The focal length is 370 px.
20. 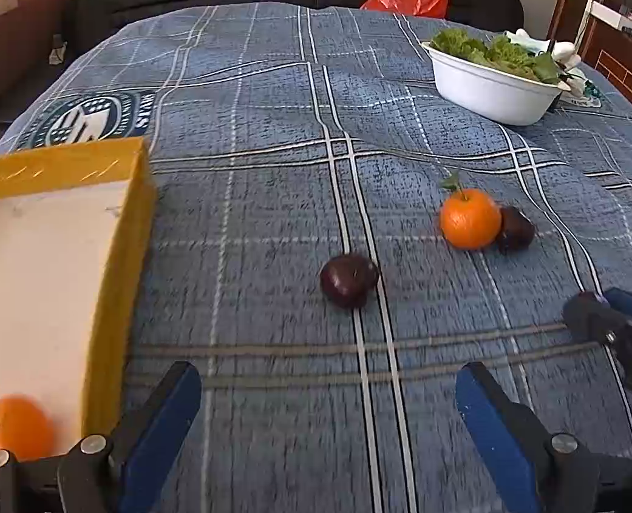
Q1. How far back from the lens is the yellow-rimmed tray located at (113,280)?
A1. The distance from the camera to the yellow-rimmed tray located at (113,280) is 15.2 centimetres.

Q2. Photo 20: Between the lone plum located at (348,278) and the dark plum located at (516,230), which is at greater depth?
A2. Between the lone plum located at (348,278) and the dark plum located at (516,230), the greater distance from the camera belongs to the dark plum.

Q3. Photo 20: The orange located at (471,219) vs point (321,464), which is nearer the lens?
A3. For the orange located at (471,219) versus point (321,464), closer to the camera is point (321,464).

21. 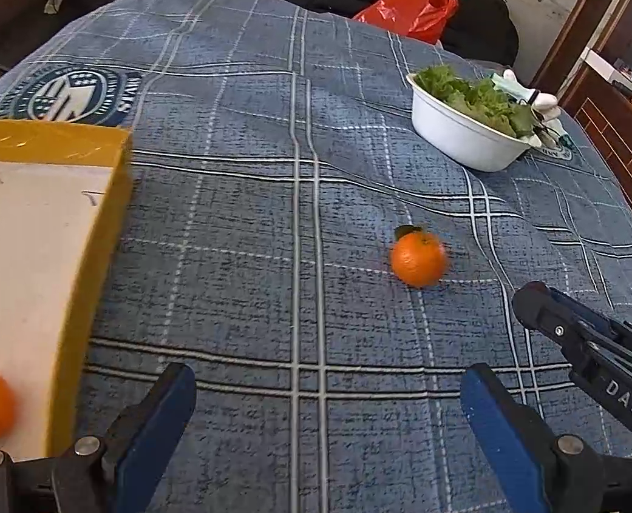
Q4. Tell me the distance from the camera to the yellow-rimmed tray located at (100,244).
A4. In this image, the depth of the yellow-rimmed tray located at (100,244) is roughly 18.2 centimetres.

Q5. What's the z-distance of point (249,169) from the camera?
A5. Point (249,169) sits 27.7 centimetres from the camera.

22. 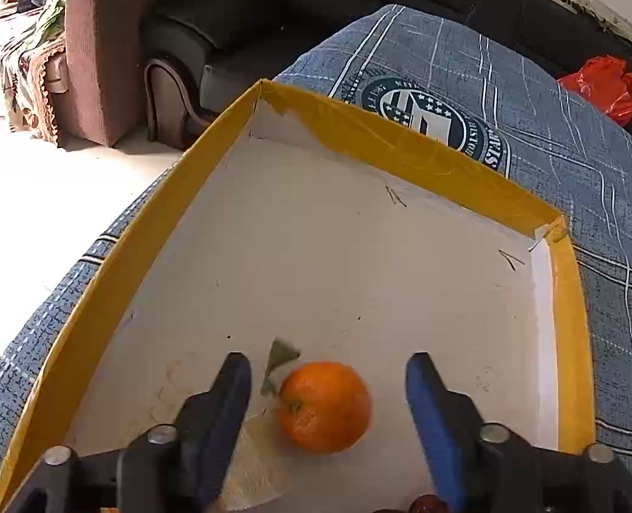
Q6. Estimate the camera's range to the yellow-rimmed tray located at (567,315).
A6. The image puts the yellow-rimmed tray located at (567,315) at a depth of 18.5 centimetres.

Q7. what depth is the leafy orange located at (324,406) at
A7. Relative to the camera, the leafy orange located at (324,406) sits at a depth of 12.5 centimetres.

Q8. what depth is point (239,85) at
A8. Along the camera's viewing axis, point (239,85) is 102.8 centimetres out.

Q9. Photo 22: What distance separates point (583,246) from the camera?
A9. Point (583,246) appears at a camera distance of 27.3 centimetres.

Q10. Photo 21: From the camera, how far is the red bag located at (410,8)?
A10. The distance between the lens and the red bag located at (410,8) is 87.0 centimetres.

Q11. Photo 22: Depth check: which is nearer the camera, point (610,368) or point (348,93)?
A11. In the comparison between point (610,368) and point (348,93), the closer to the camera is point (610,368).

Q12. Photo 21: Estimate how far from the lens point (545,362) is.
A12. Looking through the camera, point (545,362) is about 23.3 centimetres away.

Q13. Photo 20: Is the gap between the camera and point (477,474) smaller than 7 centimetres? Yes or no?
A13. No.

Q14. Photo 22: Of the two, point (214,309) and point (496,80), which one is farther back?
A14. Comparing point (496,80) and point (214,309), the more distant object is point (496,80).

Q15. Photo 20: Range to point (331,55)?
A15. The distance between the camera and point (331,55) comes out to 41.0 centimetres.

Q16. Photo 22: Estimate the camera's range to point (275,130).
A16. The distance between the lens and point (275,130) is 23.1 centimetres.

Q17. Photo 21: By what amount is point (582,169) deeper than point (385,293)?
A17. The additional distance from the camera to point (582,169), beyond point (385,293), is 20.7 centimetres.

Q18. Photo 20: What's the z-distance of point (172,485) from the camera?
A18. The depth of point (172,485) is 12.8 centimetres.

